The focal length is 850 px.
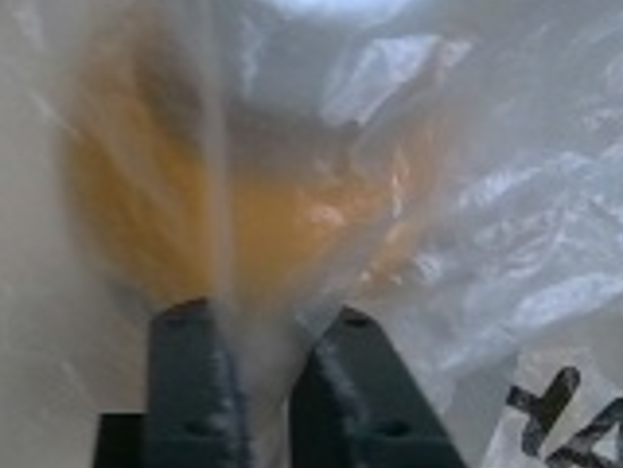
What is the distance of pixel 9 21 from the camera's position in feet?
0.880

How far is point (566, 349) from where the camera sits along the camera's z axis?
243mm

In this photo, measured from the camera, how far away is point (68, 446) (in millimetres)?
217

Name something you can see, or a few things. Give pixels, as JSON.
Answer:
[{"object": "white-capped orange bottle", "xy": [293, 83]}]

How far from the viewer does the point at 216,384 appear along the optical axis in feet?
0.293
